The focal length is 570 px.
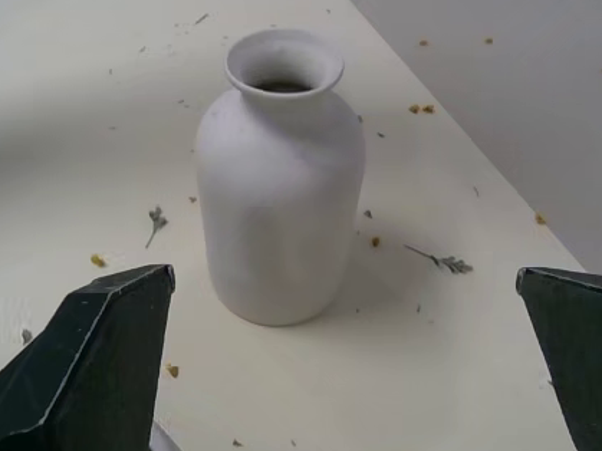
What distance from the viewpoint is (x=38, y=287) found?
30.2 cm

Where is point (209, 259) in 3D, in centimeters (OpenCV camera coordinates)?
(-4.8, 1.7, 29.4)

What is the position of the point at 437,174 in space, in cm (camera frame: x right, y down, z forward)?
(9.2, -3.4, 38.3)

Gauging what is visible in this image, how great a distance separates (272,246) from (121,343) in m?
0.172

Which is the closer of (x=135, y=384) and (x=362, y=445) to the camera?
(x=135, y=384)

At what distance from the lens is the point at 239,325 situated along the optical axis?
11.72 inches

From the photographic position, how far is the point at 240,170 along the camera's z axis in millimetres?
228

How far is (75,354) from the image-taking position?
66 millimetres

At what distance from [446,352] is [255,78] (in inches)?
6.77

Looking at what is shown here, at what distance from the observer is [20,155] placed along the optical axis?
365 millimetres

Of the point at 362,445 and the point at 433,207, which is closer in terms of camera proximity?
the point at 362,445

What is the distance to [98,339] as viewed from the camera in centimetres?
6.9

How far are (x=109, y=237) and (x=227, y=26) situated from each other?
237 millimetres

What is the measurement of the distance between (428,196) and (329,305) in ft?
0.357

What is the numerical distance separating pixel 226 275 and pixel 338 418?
0.288ft

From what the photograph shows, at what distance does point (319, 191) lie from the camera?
229mm

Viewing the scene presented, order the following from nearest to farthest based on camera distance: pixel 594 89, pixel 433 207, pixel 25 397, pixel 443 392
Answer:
pixel 25 397 < pixel 443 392 < pixel 433 207 < pixel 594 89

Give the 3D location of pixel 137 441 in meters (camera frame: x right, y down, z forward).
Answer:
(-0.023, 0.031, 0.080)

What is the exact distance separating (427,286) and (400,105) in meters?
0.162

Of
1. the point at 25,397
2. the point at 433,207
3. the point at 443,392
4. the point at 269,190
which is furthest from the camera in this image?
the point at 433,207

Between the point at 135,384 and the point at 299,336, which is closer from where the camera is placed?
the point at 135,384

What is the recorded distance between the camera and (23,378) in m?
0.063

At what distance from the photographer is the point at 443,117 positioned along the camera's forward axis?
1.388 feet
